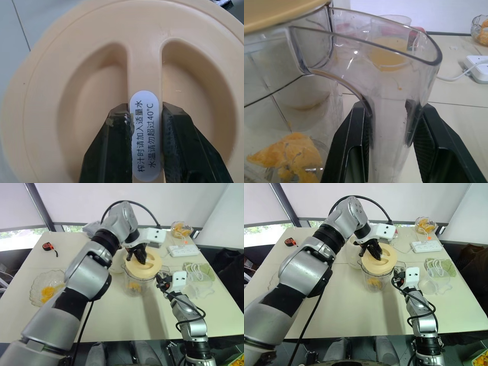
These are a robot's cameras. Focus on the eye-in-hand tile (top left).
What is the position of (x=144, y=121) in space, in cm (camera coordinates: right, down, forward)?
(1.0, 1.4, 9.2)

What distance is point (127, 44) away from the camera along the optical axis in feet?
0.336

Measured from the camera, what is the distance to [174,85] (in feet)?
0.372

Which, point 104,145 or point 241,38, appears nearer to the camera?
point 104,145

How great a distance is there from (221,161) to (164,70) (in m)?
0.062

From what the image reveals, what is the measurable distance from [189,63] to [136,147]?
54 millimetres

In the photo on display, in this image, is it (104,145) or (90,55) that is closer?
(104,145)

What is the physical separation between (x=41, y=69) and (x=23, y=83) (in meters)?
0.011

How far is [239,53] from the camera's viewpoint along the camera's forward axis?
10.1cm

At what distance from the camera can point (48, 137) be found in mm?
99

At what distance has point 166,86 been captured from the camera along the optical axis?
0.114 m

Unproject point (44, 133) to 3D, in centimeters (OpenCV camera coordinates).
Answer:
(-3.8, 2.0, 9.9)

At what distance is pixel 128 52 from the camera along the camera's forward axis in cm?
10.2

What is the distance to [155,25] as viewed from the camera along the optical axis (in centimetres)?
10.4

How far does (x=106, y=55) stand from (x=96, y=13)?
2.2 centimetres

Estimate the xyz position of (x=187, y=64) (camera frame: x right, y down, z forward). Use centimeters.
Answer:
(3.6, -1.5, 11.0)

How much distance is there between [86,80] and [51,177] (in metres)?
0.052

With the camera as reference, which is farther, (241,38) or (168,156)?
(241,38)

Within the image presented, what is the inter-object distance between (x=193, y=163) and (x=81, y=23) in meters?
0.084

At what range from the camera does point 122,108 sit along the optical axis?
95 mm

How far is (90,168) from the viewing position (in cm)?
6.2
